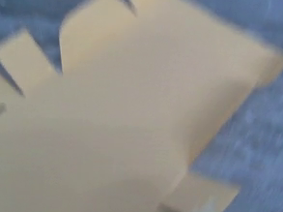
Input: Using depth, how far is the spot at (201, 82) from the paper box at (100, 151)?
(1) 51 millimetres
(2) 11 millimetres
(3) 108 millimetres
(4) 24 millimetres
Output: (3)
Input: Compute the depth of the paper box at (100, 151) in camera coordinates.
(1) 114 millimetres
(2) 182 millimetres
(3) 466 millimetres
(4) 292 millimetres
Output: (4)
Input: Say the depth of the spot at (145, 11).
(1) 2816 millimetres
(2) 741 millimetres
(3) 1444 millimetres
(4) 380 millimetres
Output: (4)
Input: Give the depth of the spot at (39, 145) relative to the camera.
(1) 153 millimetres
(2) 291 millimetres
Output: (2)
